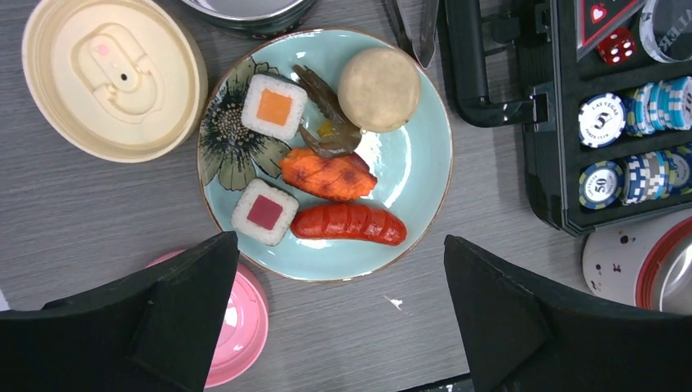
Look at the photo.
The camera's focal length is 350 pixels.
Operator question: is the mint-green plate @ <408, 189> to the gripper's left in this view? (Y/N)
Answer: N
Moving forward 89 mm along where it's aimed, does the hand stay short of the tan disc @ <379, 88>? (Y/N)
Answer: Y
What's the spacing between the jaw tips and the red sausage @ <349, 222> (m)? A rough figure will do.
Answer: Distance is 0.12 m.
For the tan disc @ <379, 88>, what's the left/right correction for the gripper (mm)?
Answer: 25 mm to the right or so.
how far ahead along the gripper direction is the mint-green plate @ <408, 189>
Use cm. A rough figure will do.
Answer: Approximately 11 cm.
